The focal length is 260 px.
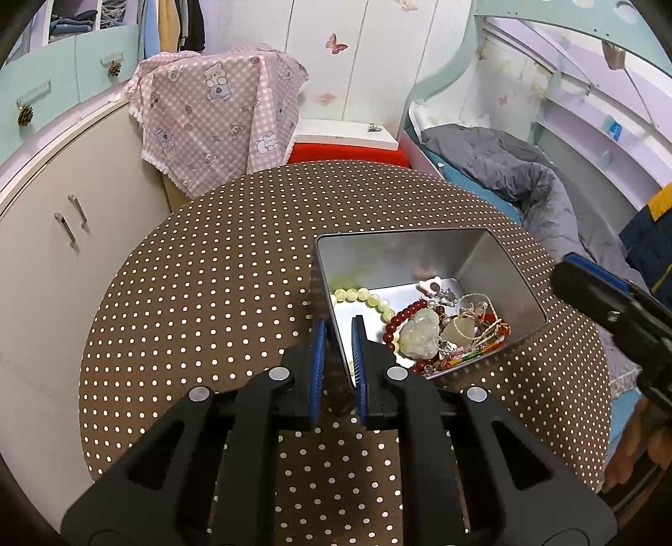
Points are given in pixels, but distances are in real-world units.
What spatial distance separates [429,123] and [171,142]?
1297 mm

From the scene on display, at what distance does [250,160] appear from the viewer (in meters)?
0.76

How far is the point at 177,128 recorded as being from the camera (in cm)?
68.4

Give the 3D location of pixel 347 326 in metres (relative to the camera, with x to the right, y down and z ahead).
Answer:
(0.008, 0.048, 0.185)

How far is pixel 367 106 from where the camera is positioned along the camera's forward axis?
1.38 meters

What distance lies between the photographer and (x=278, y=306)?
0.625 ft

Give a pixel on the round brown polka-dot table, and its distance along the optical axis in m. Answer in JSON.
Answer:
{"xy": [219, 294], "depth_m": 0.189}

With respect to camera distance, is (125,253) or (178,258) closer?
(178,258)

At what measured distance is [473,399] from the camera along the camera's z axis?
0.06 metres

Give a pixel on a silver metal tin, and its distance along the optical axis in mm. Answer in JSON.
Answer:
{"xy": [378, 248], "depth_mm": 177}

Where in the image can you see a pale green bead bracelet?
(361, 296)

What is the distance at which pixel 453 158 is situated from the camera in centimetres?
110.6

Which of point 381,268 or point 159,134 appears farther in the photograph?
point 159,134

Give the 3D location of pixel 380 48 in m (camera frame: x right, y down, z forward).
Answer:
(0.245, -1.192, 1.097)

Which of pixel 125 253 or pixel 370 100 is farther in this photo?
pixel 370 100

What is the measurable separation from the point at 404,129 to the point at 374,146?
34.4 centimetres

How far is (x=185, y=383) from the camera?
0.451ft

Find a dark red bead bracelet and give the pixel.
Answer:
(399, 317)

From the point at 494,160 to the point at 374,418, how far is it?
1.35 metres

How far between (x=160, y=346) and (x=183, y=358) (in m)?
0.02

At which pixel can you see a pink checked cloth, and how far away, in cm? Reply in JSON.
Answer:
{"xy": [214, 114], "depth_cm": 67.7}

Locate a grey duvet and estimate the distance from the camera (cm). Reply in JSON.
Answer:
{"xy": [525, 177], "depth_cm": 85.6}

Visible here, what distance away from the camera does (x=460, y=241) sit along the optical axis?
0.624ft
